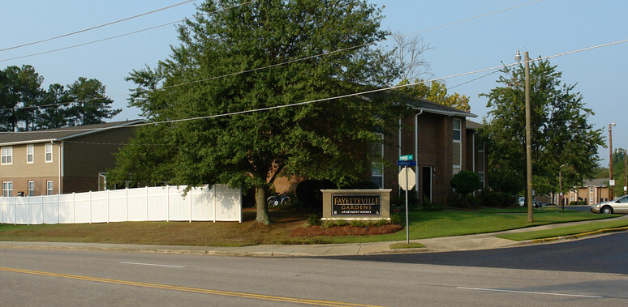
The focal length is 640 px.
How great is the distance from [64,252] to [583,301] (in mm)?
21584

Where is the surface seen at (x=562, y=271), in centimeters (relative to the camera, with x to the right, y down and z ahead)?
(615, 293, 1534)

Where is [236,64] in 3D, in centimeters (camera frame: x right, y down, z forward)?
(-332, -387, 2788)

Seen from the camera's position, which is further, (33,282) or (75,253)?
(75,253)

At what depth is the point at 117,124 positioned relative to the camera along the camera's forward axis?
188 feet

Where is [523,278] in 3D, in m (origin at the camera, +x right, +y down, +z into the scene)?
(4.77, 2.84, 14.16)

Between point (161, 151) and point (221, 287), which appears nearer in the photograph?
point (221, 287)

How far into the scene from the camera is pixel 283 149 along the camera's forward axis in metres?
27.7

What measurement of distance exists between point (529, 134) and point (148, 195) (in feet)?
70.5

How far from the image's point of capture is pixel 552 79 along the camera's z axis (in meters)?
40.1

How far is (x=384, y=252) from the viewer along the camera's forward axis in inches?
859

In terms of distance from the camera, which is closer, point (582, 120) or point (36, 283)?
point (36, 283)

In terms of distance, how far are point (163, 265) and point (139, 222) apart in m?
19.3

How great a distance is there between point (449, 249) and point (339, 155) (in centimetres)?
814

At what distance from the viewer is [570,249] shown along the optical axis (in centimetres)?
2034

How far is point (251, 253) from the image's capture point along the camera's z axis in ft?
75.9

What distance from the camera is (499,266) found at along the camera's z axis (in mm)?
16676

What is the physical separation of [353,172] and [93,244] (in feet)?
39.9

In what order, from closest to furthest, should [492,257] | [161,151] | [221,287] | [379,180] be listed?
[221,287] → [492,257] → [161,151] → [379,180]

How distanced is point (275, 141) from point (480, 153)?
76.6 ft

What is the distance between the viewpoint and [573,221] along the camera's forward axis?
30.7 m

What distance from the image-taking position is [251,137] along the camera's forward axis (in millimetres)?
27285

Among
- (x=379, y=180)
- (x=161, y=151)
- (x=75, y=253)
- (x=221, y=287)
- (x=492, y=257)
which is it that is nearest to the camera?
(x=221, y=287)
